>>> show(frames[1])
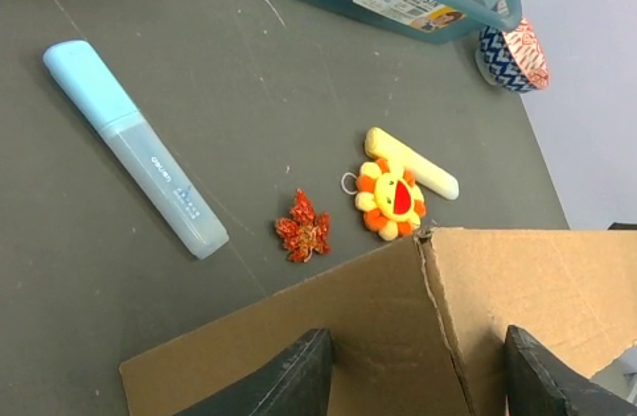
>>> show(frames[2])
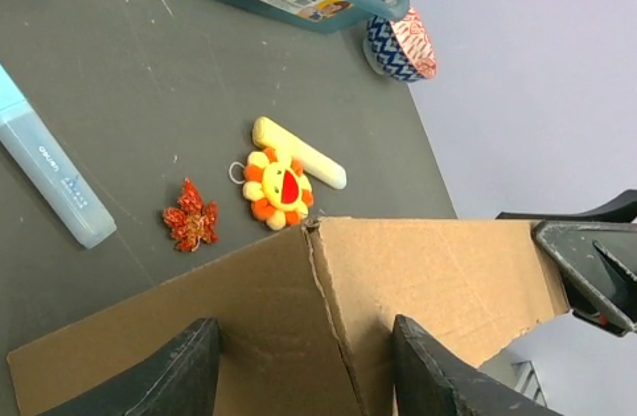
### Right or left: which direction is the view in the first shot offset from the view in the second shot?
left

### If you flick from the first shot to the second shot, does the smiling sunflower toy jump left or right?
left

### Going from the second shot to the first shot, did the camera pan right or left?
left

